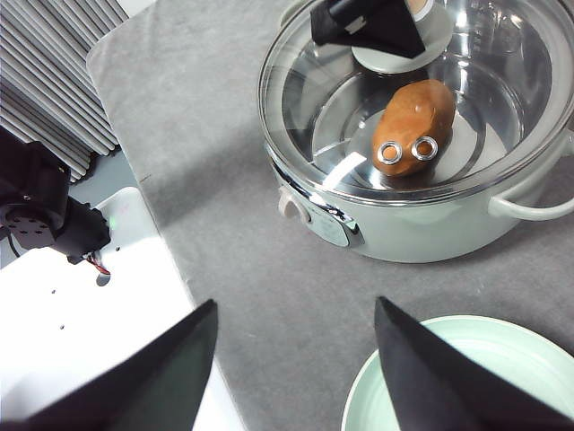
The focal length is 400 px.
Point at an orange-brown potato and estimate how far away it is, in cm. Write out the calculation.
Pixel: (414, 126)
Opposite edges: (385, 175), (443, 83)
Apparent size = √((443 − 385)² + (175 − 83)²) = 109 px
Physical size ≈ 9.2 cm
Depth = focal length × physical size ÷ apparent size = 400 × 9.2 ÷ 109 = 33.8 cm
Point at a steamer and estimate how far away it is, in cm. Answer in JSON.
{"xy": [421, 171], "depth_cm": 36.8}
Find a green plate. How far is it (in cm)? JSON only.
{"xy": [509, 353], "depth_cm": 32.6}
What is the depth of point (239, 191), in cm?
47.9
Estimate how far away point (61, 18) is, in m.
1.262
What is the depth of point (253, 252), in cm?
44.0
